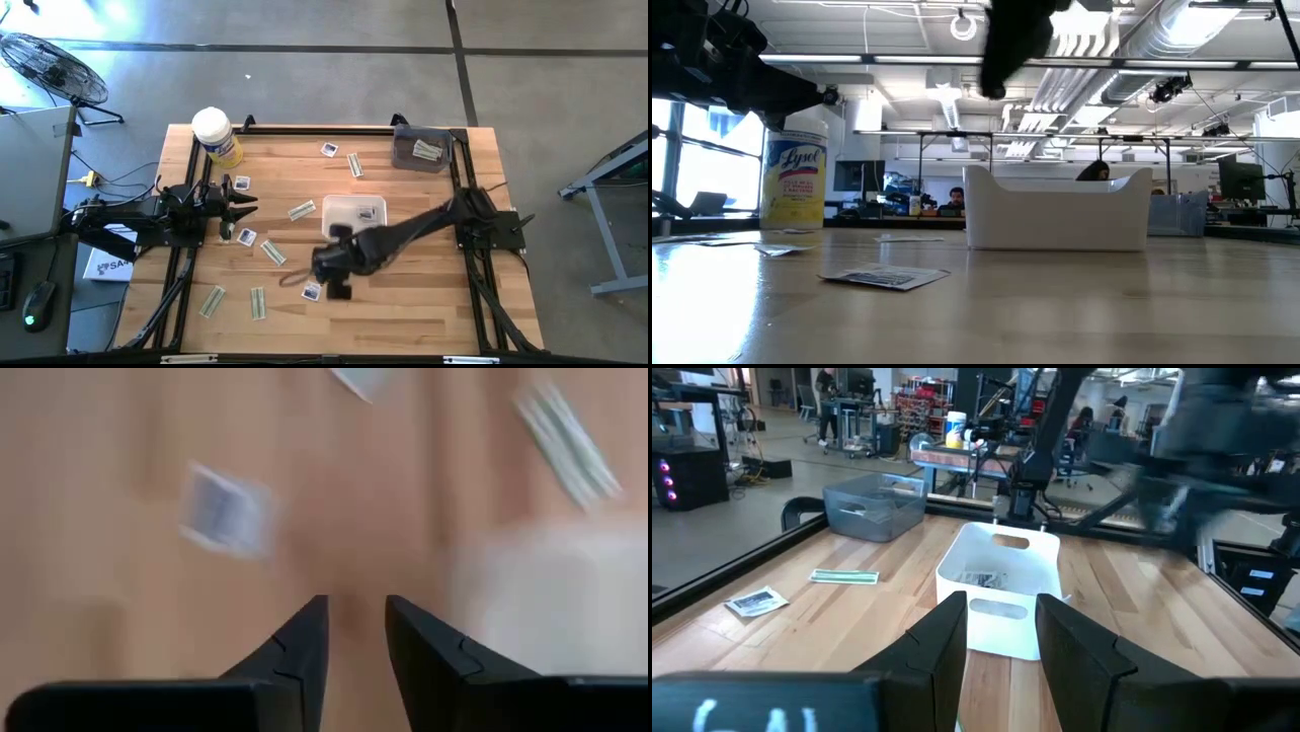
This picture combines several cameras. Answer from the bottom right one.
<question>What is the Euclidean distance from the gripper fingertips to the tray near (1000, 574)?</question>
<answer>39.5 cm</answer>
